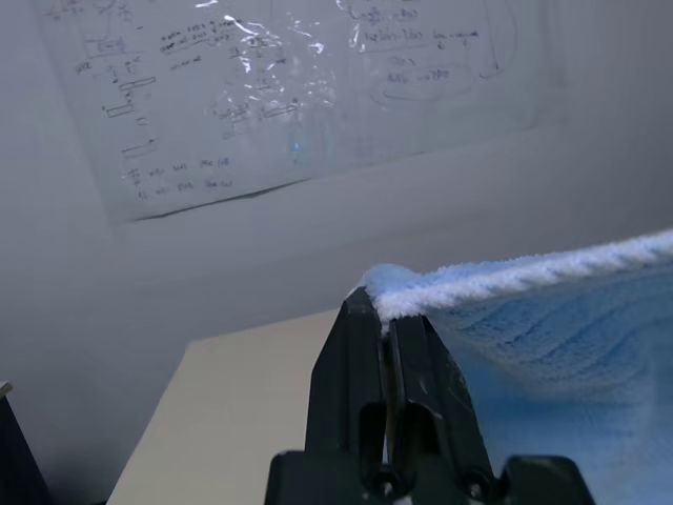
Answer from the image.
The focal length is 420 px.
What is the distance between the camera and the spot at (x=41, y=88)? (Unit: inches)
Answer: I'd estimate 43.8 in.
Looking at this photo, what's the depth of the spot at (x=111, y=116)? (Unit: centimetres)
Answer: Depth: 114.9 cm.
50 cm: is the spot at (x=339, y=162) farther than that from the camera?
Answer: yes
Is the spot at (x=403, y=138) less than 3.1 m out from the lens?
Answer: yes
